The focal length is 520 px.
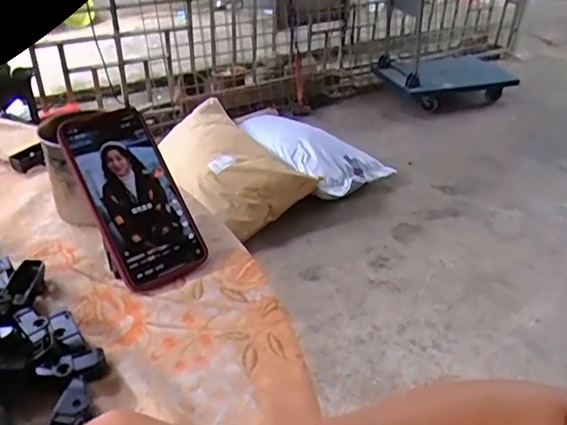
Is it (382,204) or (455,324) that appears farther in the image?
(382,204)

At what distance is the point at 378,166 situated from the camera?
170.2cm

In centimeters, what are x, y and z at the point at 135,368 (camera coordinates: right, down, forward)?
(-10.3, 10.9, 36.4)

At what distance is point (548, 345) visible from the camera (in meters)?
1.455

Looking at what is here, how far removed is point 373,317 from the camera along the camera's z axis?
142.6cm

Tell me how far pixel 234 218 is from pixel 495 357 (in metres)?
0.806

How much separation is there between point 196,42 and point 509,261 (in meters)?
1.294

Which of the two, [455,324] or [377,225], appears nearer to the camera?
[455,324]

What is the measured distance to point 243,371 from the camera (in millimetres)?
369

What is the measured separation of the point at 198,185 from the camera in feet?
5.051

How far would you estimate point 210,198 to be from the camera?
152.5 cm

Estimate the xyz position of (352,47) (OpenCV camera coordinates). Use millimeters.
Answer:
(250, -598, 1889)

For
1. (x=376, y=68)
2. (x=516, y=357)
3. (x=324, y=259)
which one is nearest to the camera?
(x=516, y=357)

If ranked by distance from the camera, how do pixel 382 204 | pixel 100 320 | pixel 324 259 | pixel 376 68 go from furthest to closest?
pixel 376 68 > pixel 382 204 > pixel 324 259 > pixel 100 320

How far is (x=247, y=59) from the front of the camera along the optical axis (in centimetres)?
194.1

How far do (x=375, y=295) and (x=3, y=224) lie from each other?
1130mm

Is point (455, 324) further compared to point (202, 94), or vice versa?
point (202, 94)

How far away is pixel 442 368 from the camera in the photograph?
4.341 feet

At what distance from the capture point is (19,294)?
1.347 ft

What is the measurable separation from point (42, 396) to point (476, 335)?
127.4cm

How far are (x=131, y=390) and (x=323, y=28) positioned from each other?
66.92 inches

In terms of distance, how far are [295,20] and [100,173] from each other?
59.61 inches

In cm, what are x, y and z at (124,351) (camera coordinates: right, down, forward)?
(-11.5, 10.1, 37.8)
